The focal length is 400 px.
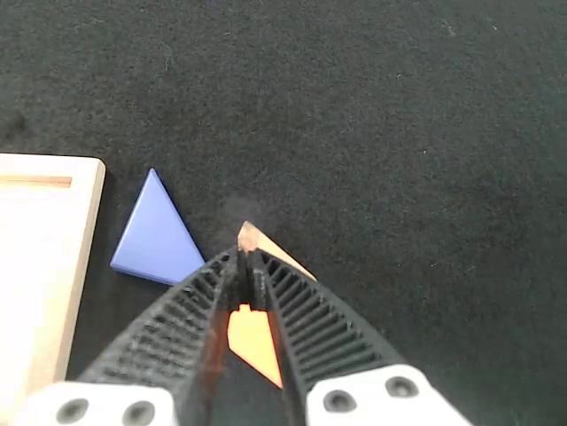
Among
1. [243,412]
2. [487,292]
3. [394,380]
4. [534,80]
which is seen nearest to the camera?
[394,380]

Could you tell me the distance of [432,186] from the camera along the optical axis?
0.197 meters

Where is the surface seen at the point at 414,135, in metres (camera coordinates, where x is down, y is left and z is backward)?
(-0.037, -0.070, -0.207)

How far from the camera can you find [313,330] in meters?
0.095

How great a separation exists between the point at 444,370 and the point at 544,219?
0.089 m

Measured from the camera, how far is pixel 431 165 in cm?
20.1

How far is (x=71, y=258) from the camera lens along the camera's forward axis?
17.5 centimetres

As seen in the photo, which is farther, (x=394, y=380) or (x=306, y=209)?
(x=306, y=209)

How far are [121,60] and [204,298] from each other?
16.3 centimetres

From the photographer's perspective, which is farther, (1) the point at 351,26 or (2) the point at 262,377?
(1) the point at 351,26

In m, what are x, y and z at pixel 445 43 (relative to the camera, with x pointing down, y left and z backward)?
(-0.093, -0.095, -0.231)

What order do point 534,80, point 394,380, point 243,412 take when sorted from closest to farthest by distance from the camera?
point 394,380, point 243,412, point 534,80

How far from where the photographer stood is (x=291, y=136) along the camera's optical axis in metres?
0.204

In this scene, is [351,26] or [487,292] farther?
[351,26]

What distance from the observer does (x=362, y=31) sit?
0.758 feet

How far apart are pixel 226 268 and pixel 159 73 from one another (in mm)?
137

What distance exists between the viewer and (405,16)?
0.777 feet

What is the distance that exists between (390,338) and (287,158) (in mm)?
95

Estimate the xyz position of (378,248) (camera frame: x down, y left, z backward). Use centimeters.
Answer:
(1.9, -4.6, -18.4)

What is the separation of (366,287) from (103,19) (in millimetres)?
202

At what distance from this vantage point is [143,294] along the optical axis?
17.2cm

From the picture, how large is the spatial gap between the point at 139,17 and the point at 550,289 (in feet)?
0.822

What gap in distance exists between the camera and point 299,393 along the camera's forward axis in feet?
0.261
